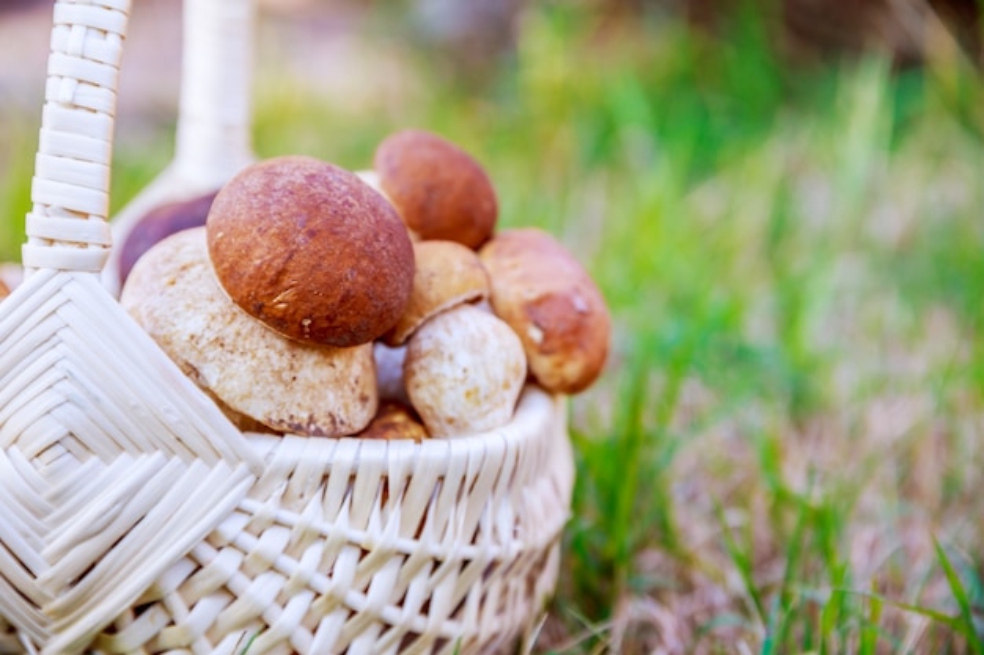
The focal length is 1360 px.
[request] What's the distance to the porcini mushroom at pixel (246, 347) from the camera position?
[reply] The camera is separated from the porcini mushroom at pixel (246, 347) by 17.0 in.
